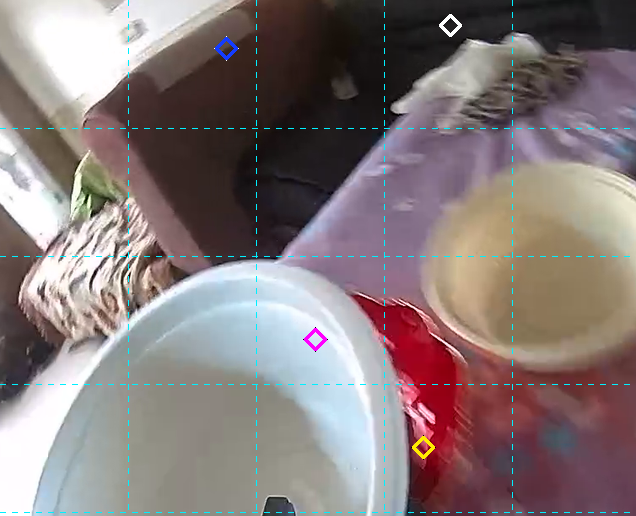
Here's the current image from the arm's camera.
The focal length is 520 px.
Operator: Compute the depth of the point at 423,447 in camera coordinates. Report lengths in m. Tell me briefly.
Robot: Around 0.21 m.
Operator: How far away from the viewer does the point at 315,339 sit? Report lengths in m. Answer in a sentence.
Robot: It's about 0.14 m away.
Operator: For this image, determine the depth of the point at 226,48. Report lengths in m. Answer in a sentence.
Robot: It's 1.41 m away.
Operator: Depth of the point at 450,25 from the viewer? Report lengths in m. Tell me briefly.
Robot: About 1.38 m.
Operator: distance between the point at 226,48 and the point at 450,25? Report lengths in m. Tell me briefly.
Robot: roughly 0.64 m
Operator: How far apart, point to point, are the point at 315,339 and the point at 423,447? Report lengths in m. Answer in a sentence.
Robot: I get 0.10 m.
